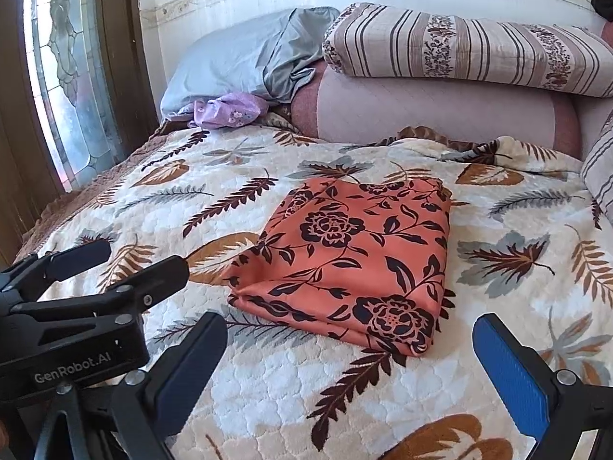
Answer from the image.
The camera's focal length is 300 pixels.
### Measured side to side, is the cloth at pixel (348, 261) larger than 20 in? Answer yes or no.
No

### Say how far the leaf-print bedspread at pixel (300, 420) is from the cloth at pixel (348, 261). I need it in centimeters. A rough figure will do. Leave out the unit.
18

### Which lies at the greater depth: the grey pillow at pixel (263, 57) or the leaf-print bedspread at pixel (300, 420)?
grey pillow

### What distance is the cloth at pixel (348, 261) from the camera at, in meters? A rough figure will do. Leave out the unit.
0.33

